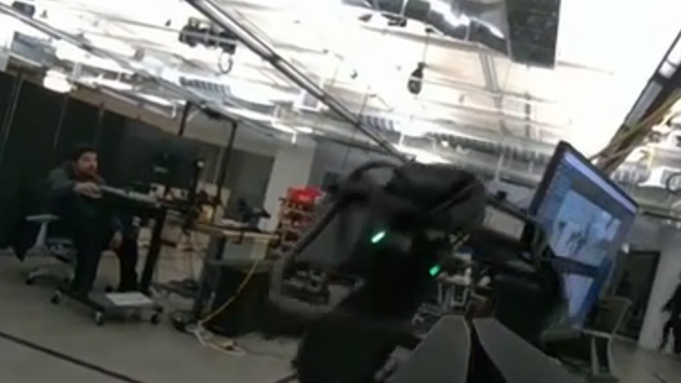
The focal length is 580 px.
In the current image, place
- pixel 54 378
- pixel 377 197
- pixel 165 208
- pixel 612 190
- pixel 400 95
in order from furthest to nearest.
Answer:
pixel 400 95 → pixel 165 208 → pixel 54 378 → pixel 612 190 → pixel 377 197

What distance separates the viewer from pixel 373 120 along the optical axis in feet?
17.548

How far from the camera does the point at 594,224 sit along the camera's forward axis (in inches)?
48.97

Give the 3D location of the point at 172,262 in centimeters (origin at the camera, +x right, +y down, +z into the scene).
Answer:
(-128.8, 56.3, 470.3)

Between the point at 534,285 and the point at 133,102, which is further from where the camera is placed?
the point at 133,102

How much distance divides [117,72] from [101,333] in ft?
9.195

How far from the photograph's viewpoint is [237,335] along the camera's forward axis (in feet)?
13.915

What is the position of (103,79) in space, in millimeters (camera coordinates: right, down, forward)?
(-2122, -998, 5672)

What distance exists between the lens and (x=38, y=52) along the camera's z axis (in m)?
5.473

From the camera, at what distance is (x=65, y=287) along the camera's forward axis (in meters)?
4.356

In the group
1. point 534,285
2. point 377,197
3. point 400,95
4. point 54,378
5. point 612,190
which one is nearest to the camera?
point 377,197

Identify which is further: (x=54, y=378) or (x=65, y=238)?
(x=65, y=238)

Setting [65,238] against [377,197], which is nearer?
[377,197]

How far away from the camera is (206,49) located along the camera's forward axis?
217.85 inches

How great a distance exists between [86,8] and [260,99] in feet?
5.269

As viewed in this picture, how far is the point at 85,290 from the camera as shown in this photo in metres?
4.215

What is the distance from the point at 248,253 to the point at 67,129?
199.9cm

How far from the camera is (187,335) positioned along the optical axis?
13.115 ft

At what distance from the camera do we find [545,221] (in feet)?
3.396

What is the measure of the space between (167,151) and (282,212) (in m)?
1.227

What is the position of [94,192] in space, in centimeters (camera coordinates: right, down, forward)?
(-166.3, 1.9, 422.0)

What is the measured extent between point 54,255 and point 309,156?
2.181m

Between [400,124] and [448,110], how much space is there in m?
0.453
